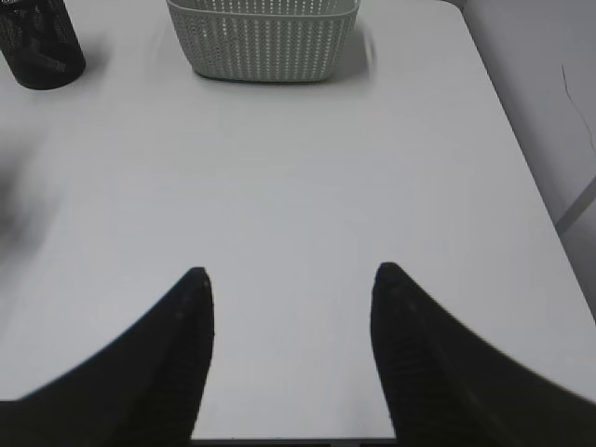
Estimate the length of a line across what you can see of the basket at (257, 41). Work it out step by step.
Real span ≈ 17.0 cm
Edges: (180, 40), (345, 40)
Apparent span = 345 - 180 = 165 px
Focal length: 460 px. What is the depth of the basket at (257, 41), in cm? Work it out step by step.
Depth = focal length * real span / apparent span = 460 * 17.0 / 165 = 47.4 cm
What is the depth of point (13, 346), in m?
0.32
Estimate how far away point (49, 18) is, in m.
0.45
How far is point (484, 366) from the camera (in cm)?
7.5
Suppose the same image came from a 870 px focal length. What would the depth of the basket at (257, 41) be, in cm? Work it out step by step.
Depth = focal length * real span / apparent span = 870 * 17.0 / 165 = 89.6 cm
